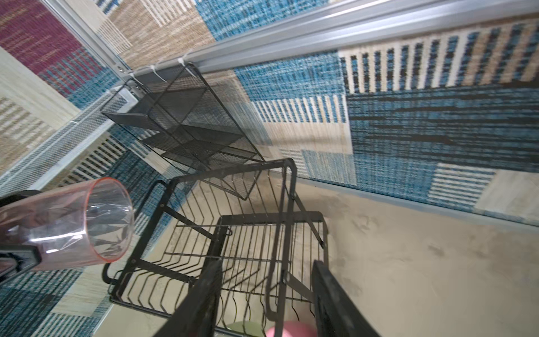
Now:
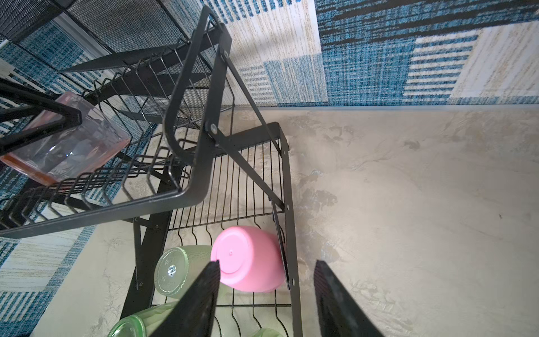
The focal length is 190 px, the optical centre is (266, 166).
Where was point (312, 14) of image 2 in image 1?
[347, 131]
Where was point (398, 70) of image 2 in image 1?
[423, 179]
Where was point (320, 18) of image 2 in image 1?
[353, 135]
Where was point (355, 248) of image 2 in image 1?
out of view
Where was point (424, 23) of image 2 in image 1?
[444, 155]
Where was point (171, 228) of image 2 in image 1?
hidden
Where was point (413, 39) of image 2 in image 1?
[435, 163]
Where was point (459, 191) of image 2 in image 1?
[484, 312]
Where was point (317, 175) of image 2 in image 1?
[344, 261]
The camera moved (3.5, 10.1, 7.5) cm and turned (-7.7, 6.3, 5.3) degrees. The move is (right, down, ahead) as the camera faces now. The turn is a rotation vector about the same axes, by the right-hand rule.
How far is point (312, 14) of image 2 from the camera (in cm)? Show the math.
Match in image 1: (347, 131)
Lens distortion: small, but non-square pixels can throw off triangulation
Estimated depth ≈ 30.5 cm
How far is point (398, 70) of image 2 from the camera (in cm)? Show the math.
Match in image 1: (423, 179)
Lens distortion: small, but non-square pixels can throw off triangulation
Estimated depth ≈ 32.7 cm
